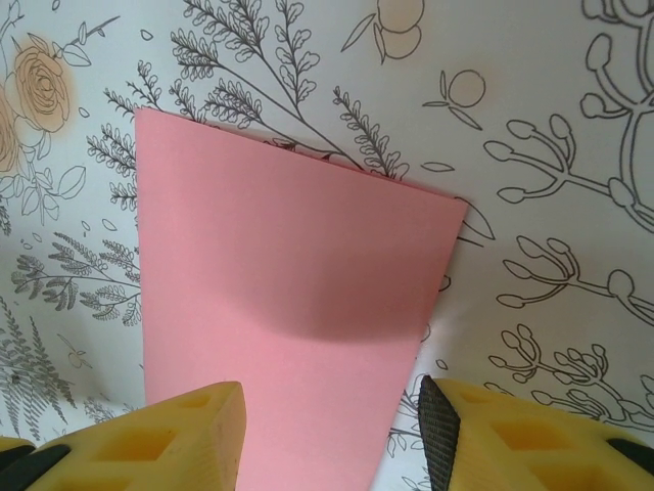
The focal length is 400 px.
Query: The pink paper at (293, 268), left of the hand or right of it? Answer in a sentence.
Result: For the pink paper, it's left.
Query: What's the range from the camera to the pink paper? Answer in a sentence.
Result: It's 0.108 m away.
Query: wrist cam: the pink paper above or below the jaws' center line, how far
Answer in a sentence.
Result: Jog 0.020 m up.
